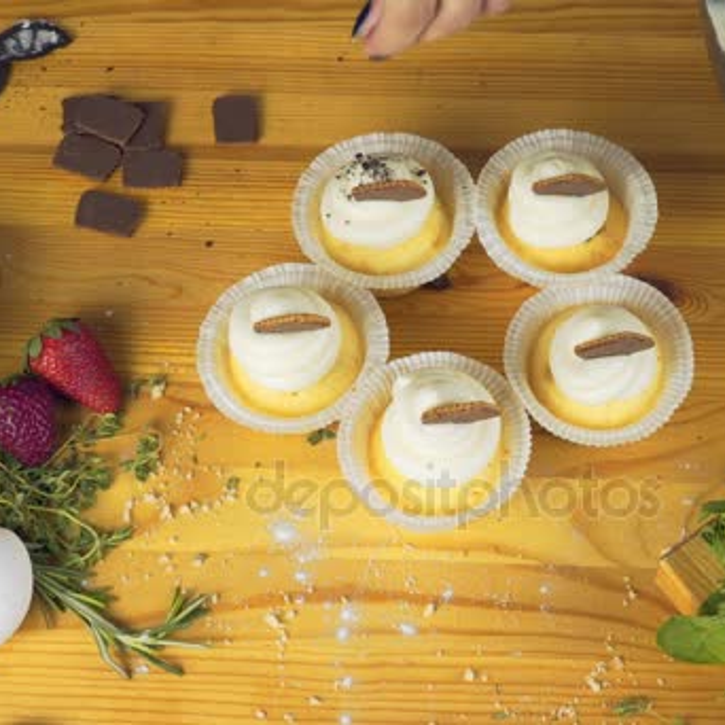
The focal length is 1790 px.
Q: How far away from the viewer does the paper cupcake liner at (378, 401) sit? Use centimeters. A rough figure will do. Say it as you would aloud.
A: Seventy-nine centimetres.
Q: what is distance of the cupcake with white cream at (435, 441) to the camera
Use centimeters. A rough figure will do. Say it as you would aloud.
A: Seventy-four centimetres.
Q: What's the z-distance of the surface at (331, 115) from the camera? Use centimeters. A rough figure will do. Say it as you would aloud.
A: Eighty-seven centimetres.
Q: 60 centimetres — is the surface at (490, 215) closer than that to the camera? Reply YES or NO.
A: NO.
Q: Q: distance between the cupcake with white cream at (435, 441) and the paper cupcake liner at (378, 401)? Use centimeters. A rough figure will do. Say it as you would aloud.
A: Five centimetres.
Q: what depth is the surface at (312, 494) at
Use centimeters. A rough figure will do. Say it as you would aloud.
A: Seventy-nine centimetres.
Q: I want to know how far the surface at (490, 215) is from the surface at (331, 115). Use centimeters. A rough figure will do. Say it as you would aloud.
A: Ten centimetres.
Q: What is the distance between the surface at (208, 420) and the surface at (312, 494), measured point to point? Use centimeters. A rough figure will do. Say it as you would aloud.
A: Six centimetres.
